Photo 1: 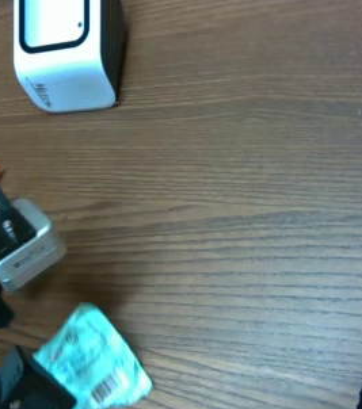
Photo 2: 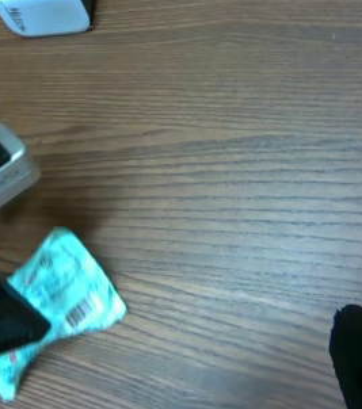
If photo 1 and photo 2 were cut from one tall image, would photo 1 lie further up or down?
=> up
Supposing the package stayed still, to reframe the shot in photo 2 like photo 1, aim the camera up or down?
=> up
